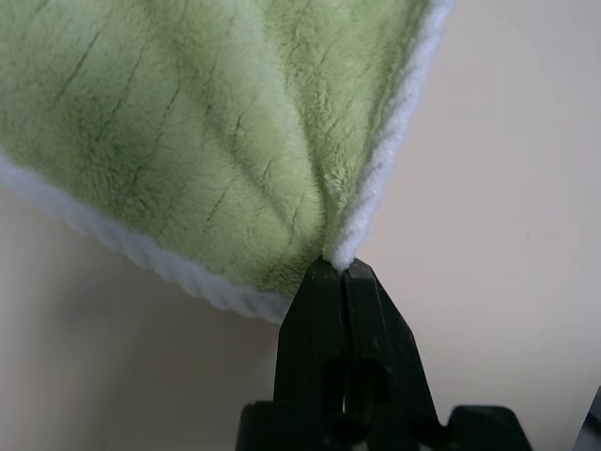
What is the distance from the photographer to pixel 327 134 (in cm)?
11.8

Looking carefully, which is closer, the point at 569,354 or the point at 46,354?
the point at 46,354

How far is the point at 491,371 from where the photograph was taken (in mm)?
173

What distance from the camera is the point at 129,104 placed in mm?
113

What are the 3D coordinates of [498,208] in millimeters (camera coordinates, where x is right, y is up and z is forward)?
(90, 10, 168)

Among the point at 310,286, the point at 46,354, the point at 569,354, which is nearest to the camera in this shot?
the point at 310,286

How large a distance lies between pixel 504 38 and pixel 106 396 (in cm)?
21.9

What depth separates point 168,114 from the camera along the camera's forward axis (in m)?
0.114

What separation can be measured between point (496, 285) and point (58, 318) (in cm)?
18.0

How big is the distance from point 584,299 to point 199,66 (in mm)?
203

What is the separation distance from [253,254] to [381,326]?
5.4 cm

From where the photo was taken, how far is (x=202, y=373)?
0.469 ft

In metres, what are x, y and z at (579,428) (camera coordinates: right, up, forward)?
(0.140, -0.099, 0.185)

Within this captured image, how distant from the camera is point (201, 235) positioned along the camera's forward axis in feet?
0.392

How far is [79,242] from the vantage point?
12.7cm

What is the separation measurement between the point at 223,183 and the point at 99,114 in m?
0.043

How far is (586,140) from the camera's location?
0.176m

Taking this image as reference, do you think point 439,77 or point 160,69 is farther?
point 439,77

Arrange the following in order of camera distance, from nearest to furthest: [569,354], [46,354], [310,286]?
1. [310,286]
2. [46,354]
3. [569,354]

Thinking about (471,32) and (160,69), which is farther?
(471,32)

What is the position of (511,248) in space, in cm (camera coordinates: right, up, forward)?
(9.8, -0.8, 17.1)

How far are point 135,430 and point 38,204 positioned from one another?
8.9cm

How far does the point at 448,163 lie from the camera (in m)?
0.161
